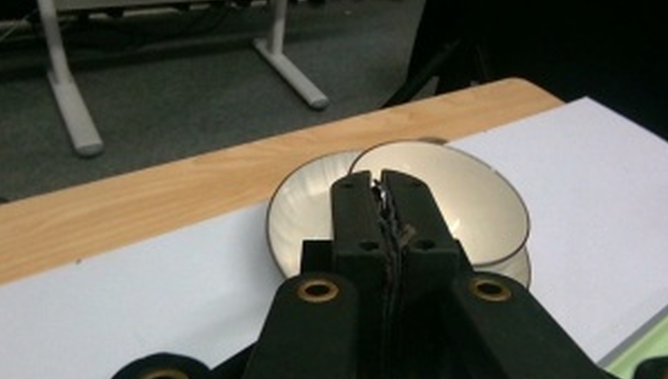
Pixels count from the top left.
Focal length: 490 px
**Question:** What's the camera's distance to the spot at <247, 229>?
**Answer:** I'd say 35.8 cm.

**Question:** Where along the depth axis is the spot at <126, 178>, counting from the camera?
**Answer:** Its depth is about 40.7 cm.

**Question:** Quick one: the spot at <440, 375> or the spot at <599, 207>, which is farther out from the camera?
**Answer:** It's the spot at <599, 207>.

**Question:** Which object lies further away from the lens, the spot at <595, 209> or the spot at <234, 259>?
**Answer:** The spot at <595, 209> sits farther back.

